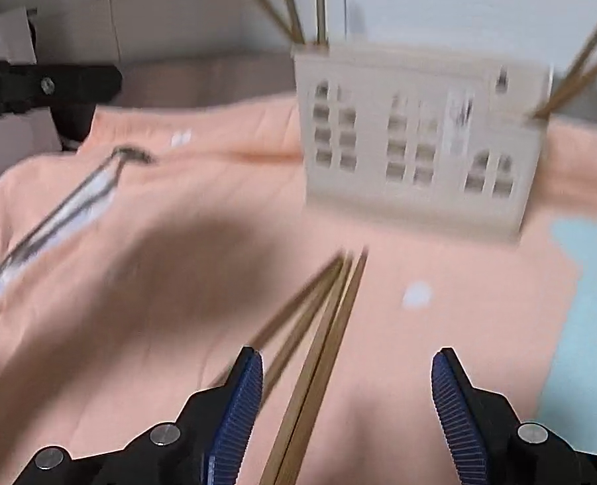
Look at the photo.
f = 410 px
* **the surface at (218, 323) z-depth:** 263 millimetres
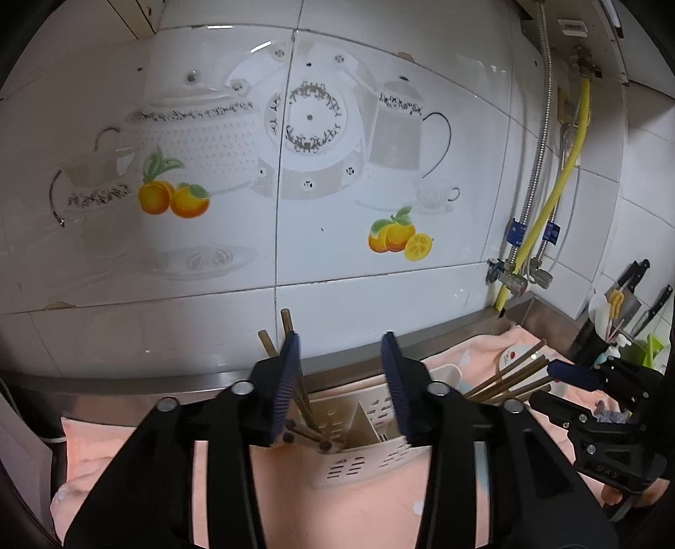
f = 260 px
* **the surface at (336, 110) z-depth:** 198 millimetres
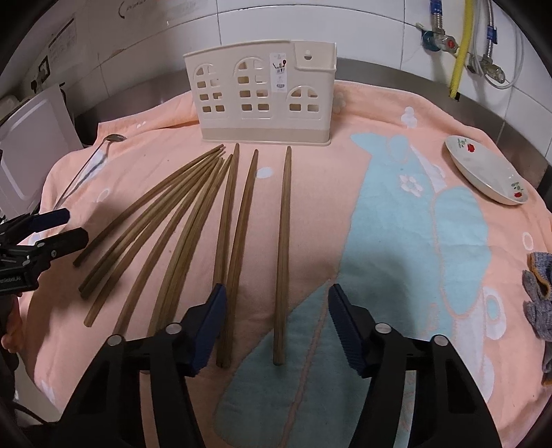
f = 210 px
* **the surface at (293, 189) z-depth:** 204 millimetres
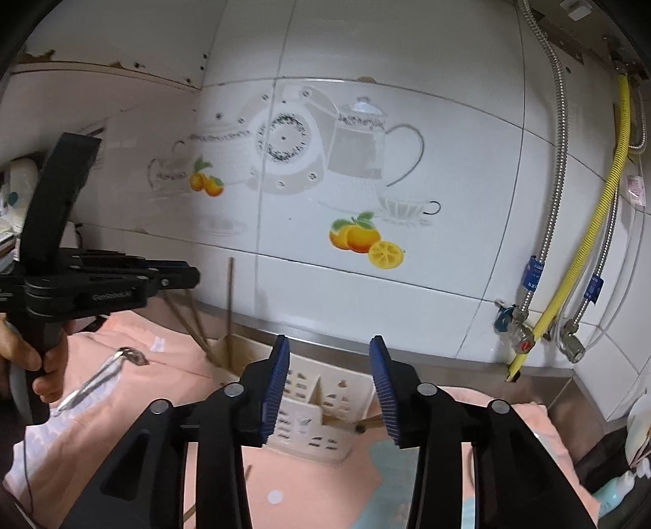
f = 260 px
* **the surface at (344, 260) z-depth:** 332 millimetres
